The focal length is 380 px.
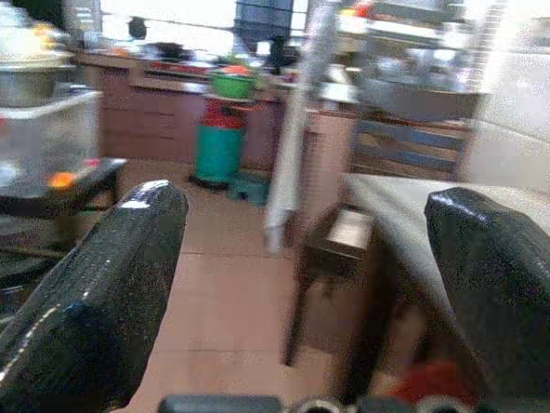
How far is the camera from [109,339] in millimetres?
61

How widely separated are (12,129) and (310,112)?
86.7 centimetres

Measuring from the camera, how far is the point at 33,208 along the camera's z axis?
1.021 metres

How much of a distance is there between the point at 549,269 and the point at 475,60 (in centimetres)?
149.5

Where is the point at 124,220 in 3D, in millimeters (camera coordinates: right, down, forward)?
(-29, 3, 73)

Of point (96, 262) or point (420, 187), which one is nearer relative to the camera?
point (96, 262)

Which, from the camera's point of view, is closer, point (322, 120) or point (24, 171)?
point (24, 171)

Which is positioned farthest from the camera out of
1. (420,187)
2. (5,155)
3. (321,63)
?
(321,63)

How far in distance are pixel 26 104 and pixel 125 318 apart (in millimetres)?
1146

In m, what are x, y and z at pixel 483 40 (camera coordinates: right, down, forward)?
(0.729, -0.579, 1.288)

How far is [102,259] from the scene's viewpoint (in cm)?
6.3

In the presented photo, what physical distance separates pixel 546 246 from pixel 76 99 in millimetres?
1282

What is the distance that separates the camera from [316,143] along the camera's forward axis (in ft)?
4.268

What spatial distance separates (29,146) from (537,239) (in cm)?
114.3

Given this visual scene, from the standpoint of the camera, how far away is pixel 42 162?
1.017 meters

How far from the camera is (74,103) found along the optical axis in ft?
3.694

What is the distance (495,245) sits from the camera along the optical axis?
0.073 metres

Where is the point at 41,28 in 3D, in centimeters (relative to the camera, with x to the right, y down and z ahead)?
(-65.2, -49.7, 104.0)

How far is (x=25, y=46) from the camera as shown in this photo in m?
0.950

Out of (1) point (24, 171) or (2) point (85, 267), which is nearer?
(2) point (85, 267)

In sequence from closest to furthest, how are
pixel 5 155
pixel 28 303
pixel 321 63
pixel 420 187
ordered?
pixel 28 303 < pixel 420 187 < pixel 5 155 < pixel 321 63

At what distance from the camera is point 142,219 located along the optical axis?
0.246ft

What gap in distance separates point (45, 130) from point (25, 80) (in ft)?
0.426
